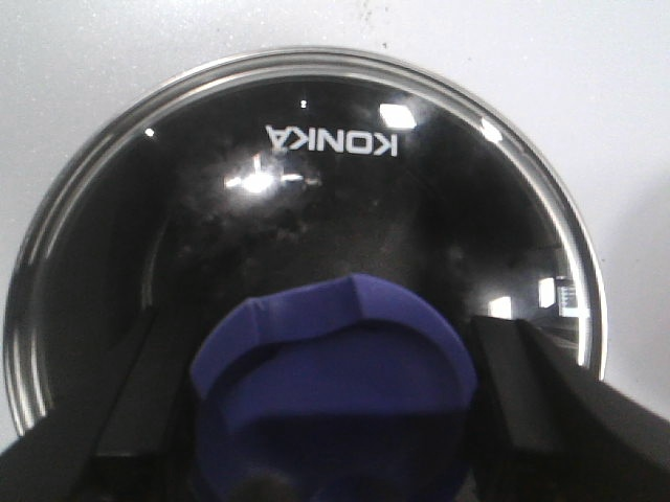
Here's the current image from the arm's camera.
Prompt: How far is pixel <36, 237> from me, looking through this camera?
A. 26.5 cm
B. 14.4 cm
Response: B

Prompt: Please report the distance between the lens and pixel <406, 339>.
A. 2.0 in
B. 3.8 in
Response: B

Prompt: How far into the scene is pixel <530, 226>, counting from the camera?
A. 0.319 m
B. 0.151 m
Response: B

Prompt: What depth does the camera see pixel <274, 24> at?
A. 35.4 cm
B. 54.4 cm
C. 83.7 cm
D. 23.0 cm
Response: D

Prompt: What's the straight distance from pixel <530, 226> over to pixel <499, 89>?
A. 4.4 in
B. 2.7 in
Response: A

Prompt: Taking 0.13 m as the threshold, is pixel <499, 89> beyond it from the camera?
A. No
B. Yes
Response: B

